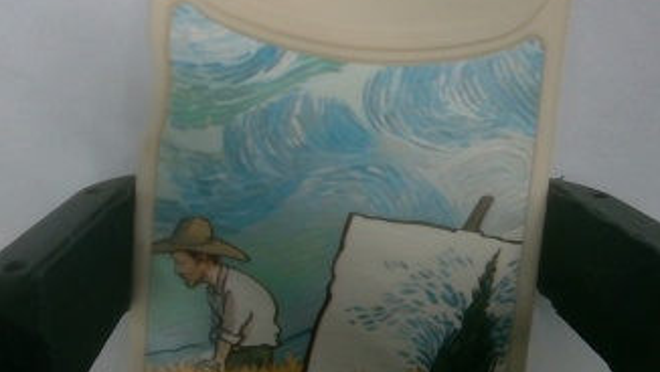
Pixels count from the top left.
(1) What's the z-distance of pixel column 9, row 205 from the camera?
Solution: 0.099 metres
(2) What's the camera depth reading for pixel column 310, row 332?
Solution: 0.076 metres
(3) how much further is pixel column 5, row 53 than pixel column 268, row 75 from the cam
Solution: 0.022 metres
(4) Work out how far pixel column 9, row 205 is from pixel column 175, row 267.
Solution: 0.057 metres
